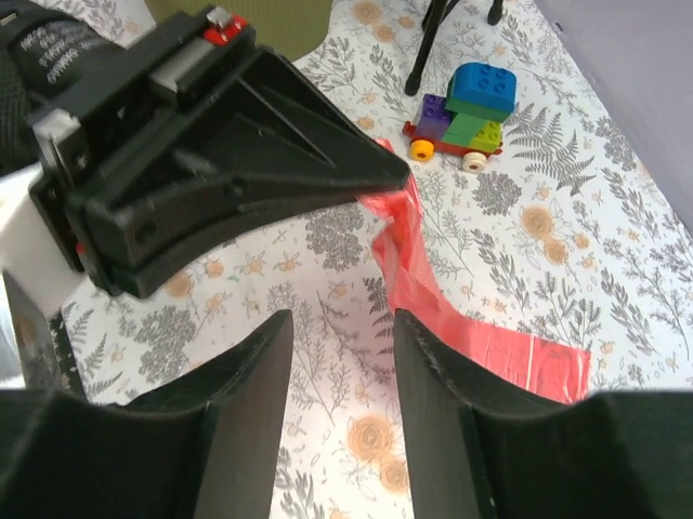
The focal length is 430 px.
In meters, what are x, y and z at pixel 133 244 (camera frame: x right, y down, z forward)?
(-0.063, -0.006, 0.125)

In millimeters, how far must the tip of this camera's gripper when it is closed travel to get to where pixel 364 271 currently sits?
321

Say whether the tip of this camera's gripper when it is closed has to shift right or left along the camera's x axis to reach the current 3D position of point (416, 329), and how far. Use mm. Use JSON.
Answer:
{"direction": "right", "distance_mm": 22}

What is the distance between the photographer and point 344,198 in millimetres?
175

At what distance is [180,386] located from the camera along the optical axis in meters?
0.082

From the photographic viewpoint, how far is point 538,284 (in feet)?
1.594

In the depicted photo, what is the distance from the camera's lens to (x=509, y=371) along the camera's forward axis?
1.492ft

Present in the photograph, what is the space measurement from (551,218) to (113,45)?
0.491 m

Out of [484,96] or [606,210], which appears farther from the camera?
[606,210]

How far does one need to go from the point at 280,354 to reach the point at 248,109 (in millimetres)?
96

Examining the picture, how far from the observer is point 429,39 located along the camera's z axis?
1.552 feet

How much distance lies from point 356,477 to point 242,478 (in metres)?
0.370

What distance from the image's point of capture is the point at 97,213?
116 mm

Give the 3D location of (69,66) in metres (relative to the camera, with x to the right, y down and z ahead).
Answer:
(-0.089, -0.064, 0.135)

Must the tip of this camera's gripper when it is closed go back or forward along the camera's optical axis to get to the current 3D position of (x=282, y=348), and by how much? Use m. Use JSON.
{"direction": "back", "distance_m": 0.023}

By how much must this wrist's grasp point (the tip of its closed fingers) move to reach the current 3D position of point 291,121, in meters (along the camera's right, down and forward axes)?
(-0.021, -0.077, 0.024)

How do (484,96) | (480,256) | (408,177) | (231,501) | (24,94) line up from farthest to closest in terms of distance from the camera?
(480,256)
(484,96)
(408,177)
(24,94)
(231,501)

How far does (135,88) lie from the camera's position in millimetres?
132

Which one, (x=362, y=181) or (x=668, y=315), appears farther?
(x=668, y=315)

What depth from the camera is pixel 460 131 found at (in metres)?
0.465

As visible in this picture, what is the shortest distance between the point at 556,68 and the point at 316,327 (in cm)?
48.0

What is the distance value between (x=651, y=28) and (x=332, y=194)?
1.795 feet

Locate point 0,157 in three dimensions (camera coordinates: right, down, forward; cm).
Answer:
(-11.2, -3.5, 13.6)

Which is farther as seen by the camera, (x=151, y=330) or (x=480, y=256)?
(x=480, y=256)

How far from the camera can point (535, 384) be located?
1.489 feet

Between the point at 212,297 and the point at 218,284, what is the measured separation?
0.015 meters

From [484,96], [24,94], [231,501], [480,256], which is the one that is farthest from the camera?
[480,256]
